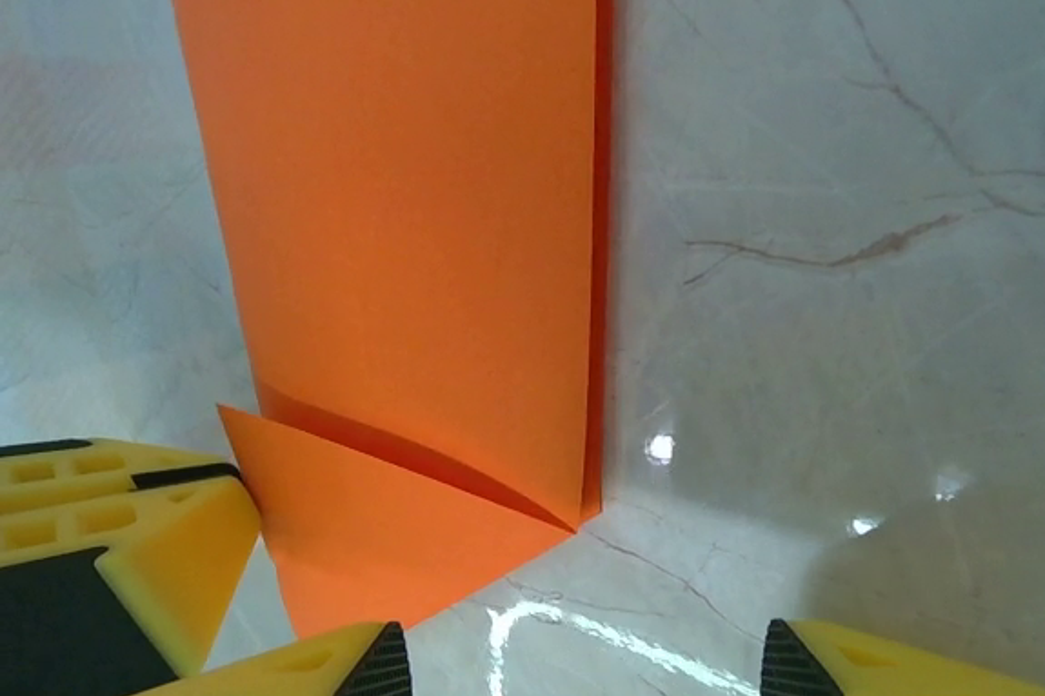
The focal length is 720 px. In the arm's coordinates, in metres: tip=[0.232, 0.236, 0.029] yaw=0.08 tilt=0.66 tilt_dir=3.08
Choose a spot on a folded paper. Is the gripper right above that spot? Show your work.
Folded paper: at (420, 222)
Going straight down, the gripper lands at: (668, 578)
Gap right in the picture: about -0.045 m
Gap up in the picture: about 0.050 m
Picture right, in the arm's axes = (cos(yaw), sin(yaw)) = (cos(0.08), sin(0.08)) = (0.997, 0.080)
Picture up, in the arm's axes = (-sin(yaw), cos(yaw)) = (-0.080, 0.997)
Move = gap right * picture right + gap up * picture up = -0.045 * (0.997, 0.080) + 0.050 * (-0.080, 0.997) = (-0.049, 0.046) m
Goal = tip + move = (0.232, 0.236) + (-0.049, 0.046) = (0.183, 0.282) m
Length of the move = sqrt((-0.049)^2 + 0.046^2) = 0.067 m
Lined up (within 0.02 m)? 0.067 >= 0.02, so no
